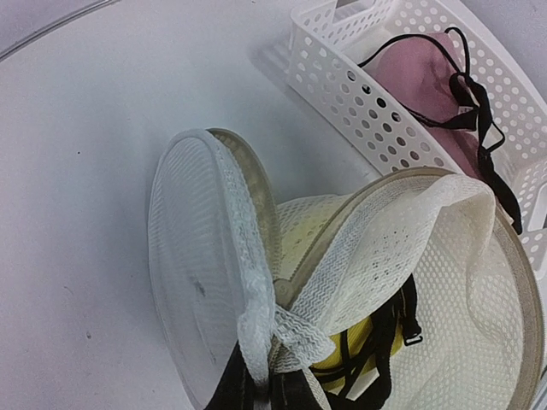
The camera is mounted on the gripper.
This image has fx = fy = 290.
Prompt: pink garment visible? (Y/N)
Response: Y.

Prompt: Give a pixel on any basket, and its distance along the optical axis in millimetres.
Response: (342, 81), 205 mm

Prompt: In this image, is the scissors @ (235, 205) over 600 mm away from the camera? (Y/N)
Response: Not in the image.

